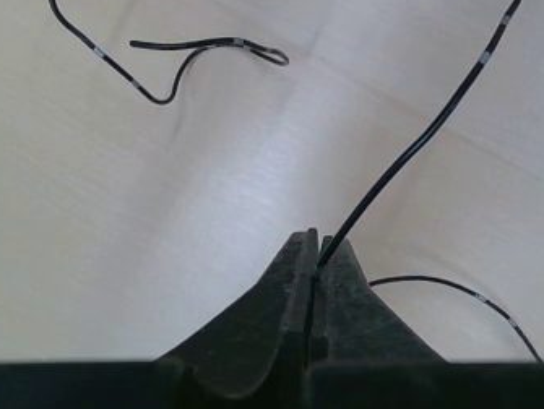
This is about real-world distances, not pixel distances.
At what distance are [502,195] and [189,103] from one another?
105mm

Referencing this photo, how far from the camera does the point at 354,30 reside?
197 millimetres

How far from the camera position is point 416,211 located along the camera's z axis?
0.20 m

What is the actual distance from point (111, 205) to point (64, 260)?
0.03 meters

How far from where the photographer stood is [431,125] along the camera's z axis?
197 millimetres

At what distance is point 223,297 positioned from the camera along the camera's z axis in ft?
0.71

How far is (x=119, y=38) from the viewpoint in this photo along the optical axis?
0.685ft

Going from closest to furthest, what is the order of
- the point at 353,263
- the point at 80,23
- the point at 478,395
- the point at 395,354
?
1. the point at 478,395
2. the point at 395,354
3. the point at 353,263
4. the point at 80,23

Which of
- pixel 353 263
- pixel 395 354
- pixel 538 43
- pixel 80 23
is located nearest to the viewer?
pixel 395 354

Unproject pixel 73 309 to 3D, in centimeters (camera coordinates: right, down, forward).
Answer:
(-6.6, 3.5, 22.5)

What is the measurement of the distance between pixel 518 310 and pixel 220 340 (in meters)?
0.14

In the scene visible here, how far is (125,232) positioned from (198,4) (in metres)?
0.08

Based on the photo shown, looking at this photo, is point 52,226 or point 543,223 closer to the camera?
point 543,223

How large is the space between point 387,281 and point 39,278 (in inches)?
4.60

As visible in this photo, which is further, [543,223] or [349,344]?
[543,223]

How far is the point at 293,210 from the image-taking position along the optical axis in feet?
0.68

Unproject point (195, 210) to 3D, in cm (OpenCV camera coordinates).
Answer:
(-2.5, 0.2, 21.3)

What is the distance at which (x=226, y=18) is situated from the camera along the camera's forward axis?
203mm

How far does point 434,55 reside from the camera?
7.64 inches

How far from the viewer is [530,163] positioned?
194 mm

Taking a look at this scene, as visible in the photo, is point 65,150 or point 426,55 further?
point 65,150

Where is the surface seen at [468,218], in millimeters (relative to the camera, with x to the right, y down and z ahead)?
(63, 5, 200)

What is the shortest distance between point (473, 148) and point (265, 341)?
0.439 feet
